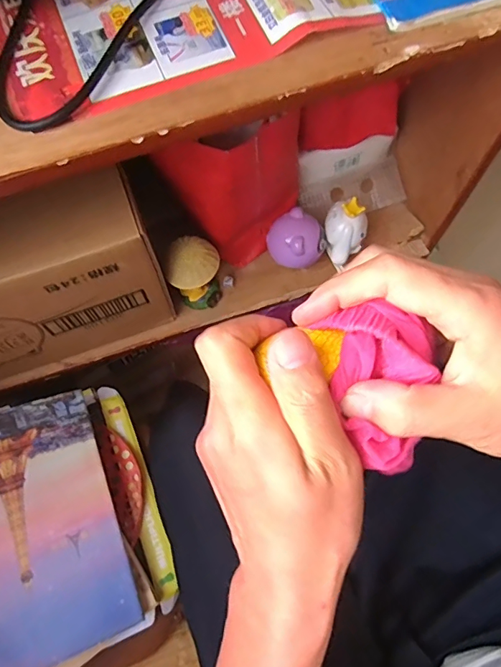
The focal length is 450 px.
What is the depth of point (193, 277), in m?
0.514
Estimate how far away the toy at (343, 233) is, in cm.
56.8
